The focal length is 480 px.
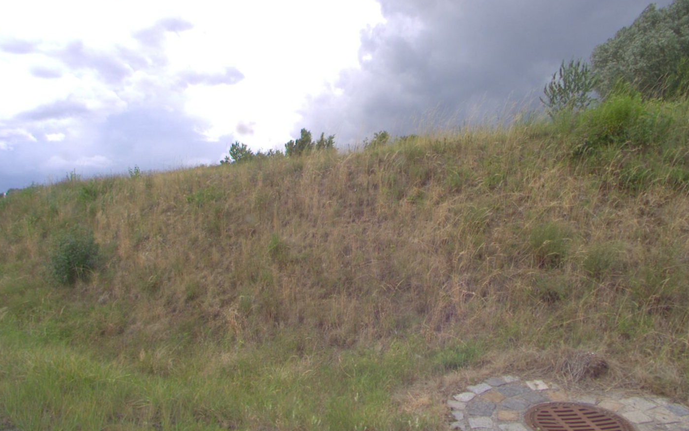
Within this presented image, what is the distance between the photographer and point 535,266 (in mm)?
6220

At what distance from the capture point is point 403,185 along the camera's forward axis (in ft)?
30.5

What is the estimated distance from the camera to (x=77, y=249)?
438 inches

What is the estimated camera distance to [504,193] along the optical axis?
813 cm

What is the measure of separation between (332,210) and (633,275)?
17.5 feet

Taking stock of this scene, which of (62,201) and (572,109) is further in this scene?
(62,201)

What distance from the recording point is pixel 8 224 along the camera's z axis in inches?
678

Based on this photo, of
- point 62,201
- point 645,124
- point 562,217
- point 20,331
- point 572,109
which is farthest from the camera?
point 62,201

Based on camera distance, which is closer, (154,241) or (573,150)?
(573,150)

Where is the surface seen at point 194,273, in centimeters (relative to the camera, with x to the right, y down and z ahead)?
(-287, 108, 934)

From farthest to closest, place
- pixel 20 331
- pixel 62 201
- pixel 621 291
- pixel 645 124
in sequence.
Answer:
pixel 62 201, pixel 20 331, pixel 645 124, pixel 621 291

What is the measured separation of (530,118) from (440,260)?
4.27m

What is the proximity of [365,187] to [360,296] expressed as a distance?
3119 millimetres

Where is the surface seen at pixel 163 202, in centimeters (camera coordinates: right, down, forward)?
(-502, -35, 1361)

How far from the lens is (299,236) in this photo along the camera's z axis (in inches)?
358

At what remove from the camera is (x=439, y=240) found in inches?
298

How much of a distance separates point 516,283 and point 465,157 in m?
4.35

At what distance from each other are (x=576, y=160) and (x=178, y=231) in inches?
339

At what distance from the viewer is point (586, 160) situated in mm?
8034

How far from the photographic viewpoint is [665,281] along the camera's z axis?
204 inches

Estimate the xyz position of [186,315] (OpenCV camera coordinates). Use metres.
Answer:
(-2.69, 1.65, 8.29)

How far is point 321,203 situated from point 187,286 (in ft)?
9.81

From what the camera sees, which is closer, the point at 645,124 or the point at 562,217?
the point at 562,217
